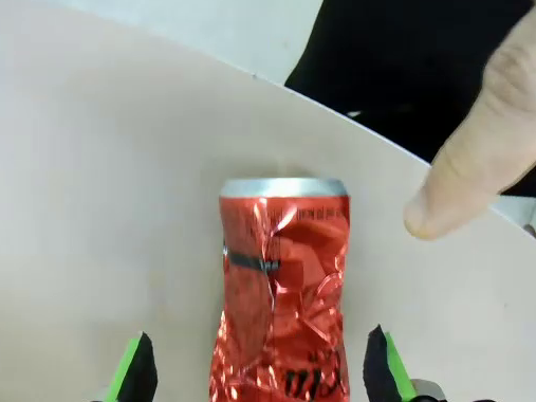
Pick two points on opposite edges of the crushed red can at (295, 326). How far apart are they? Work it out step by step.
Real size ≈ 5.1 cm
Edge pixels: (219, 326), (342, 326)
Size in pixels = 342 − 219 = 123 px
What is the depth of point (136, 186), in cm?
16.6
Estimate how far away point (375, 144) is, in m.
0.173
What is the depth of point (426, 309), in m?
0.185
